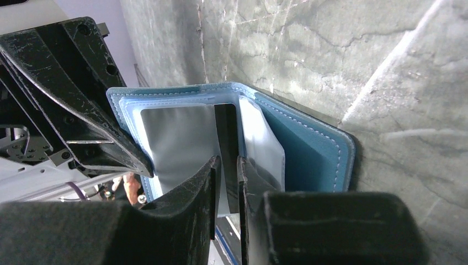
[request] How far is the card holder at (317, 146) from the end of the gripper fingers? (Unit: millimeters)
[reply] 70 mm
